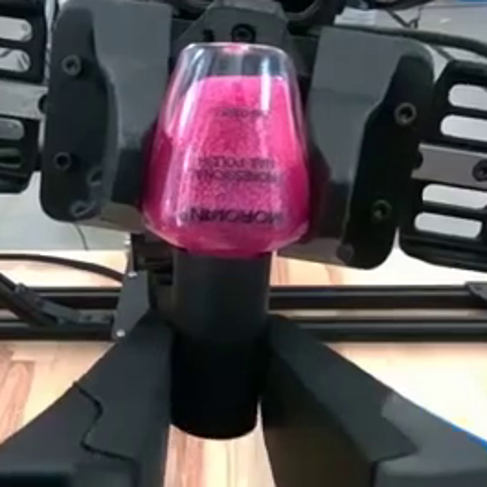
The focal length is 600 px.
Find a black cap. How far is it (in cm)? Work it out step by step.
Location: (212, 335)
Endpoints: (209, 438), (220, 258)
Size in the image = √((220 − 209)² + (438 − 258)²) = 180 px
Physical size ≈ 2.9 cm
Distance = focal length × physical size ÷ size in the image = 600 × 2.9 ÷ 180 = 9.7 cm
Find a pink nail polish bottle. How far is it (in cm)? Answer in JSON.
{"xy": [226, 151], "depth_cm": 8.5}
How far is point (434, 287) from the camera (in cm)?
65.3
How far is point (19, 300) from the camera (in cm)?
62.6
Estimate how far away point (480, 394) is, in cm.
54.3
